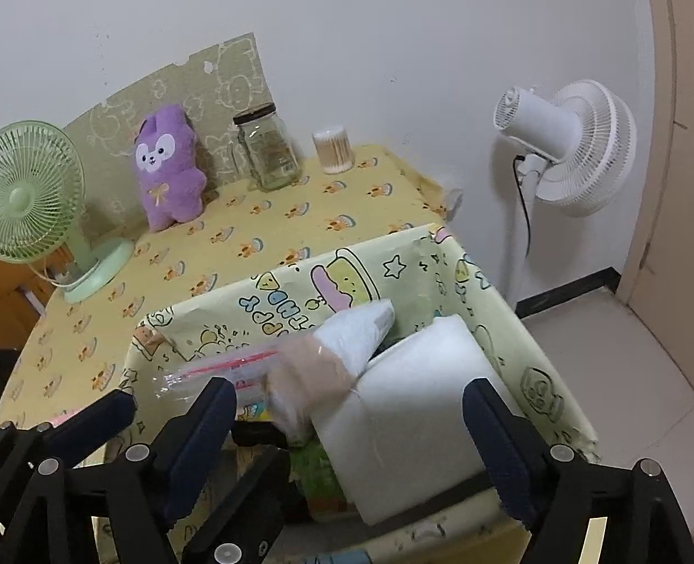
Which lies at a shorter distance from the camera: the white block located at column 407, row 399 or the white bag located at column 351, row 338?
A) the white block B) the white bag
A
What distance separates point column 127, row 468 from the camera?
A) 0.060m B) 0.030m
A
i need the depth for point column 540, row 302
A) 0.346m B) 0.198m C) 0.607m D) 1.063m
D
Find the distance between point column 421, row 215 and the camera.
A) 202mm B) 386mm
B
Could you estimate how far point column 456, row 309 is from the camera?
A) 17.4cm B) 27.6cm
A
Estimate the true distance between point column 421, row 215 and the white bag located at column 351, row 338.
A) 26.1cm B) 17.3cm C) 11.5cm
A
